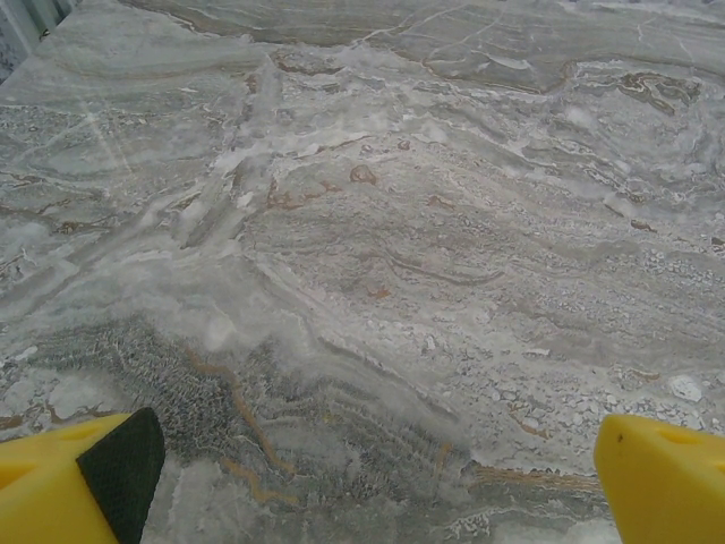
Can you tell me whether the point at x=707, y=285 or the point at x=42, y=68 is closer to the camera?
The point at x=707, y=285 is closer.
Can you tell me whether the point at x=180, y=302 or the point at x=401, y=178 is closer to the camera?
The point at x=180, y=302 is closer.
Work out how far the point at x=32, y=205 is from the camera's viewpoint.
The depth is 0.219m.
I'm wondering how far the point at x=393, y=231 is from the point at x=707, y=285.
They're about 0.139m apart.
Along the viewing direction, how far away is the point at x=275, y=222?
I'd say 0.212m.
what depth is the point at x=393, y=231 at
Estimated at 0.209m.
